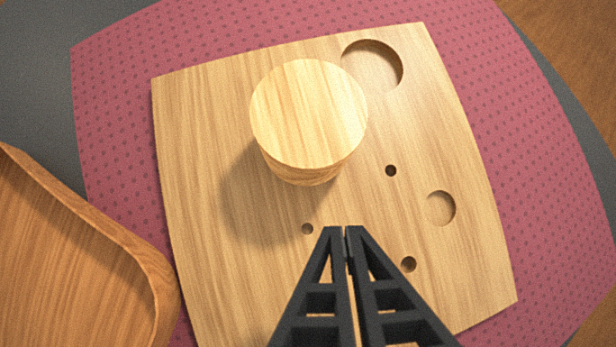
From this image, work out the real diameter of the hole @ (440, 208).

2 centimetres

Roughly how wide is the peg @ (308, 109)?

5 centimetres

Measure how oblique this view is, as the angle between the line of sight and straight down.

11°

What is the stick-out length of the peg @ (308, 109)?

5 centimetres

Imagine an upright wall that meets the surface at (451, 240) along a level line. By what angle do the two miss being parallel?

90°

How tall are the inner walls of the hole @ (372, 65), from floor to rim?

1 centimetre

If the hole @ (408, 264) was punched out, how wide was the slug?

1 centimetre

